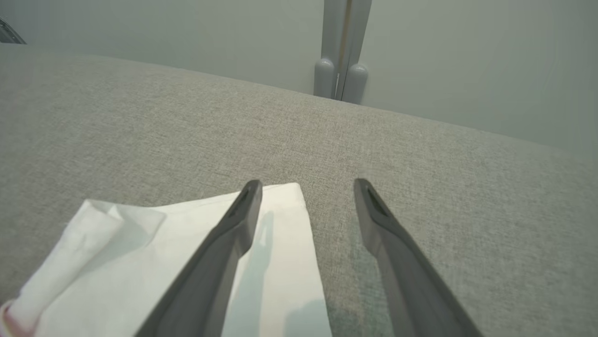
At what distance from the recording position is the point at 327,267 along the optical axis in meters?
0.12

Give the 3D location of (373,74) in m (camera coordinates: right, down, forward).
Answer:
(0.142, -0.179, 0.441)

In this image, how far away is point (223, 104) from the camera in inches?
7.76

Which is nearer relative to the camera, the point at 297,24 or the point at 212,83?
the point at 212,83

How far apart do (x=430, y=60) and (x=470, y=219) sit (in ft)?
1.14

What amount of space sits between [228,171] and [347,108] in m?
0.12

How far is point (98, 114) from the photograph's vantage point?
18.2 centimetres

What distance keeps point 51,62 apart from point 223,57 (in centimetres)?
31.6

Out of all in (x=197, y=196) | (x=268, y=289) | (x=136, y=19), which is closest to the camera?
(x=268, y=289)

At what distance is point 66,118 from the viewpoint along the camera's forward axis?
0.18 meters

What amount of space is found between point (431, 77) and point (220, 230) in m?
0.46

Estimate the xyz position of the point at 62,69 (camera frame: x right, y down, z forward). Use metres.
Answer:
(-0.244, -0.102, 0.226)

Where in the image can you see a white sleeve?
(271, 262)

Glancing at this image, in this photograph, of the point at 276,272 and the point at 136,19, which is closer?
the point at 276,272

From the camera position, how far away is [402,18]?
35.2 centimetres

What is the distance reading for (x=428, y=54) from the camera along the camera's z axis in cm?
38.2

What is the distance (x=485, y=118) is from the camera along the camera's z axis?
43.9cm

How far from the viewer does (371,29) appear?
0.38 meters
